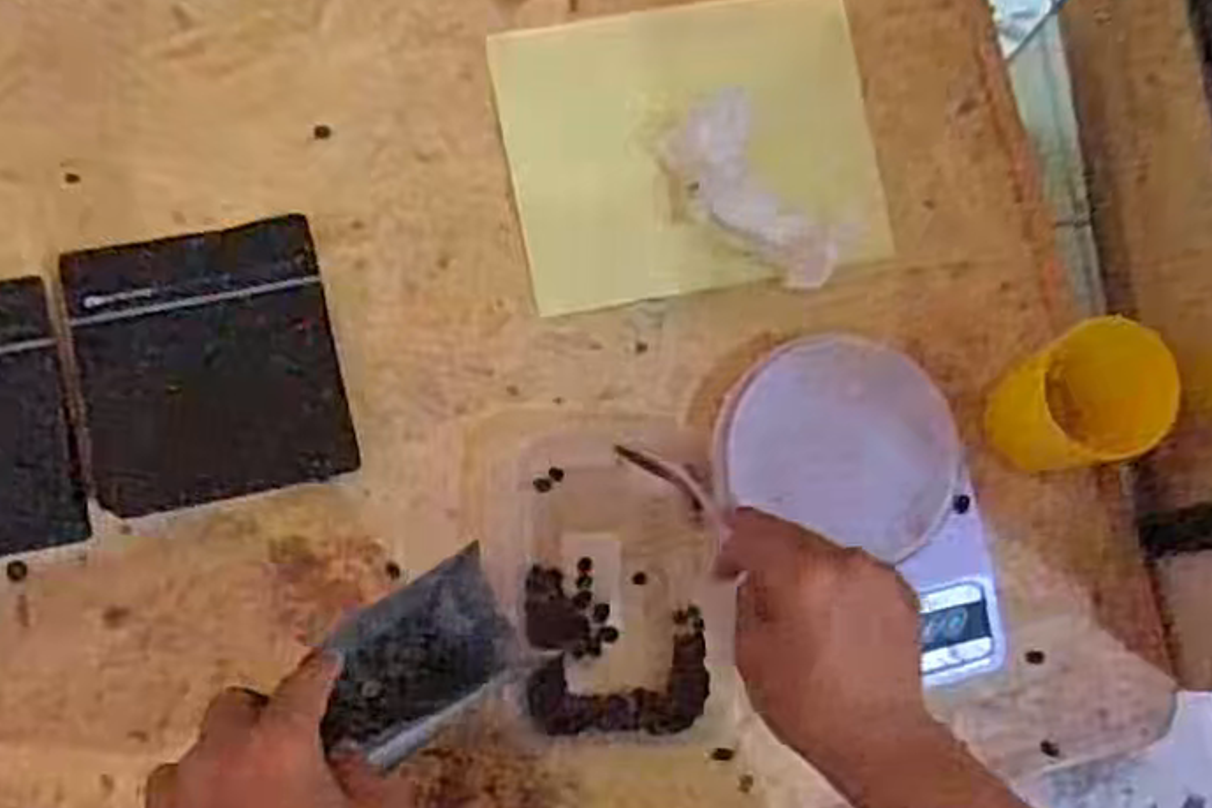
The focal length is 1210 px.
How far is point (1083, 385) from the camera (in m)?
0.611
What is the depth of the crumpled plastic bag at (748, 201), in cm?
68.1
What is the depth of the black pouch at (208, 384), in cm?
65.7
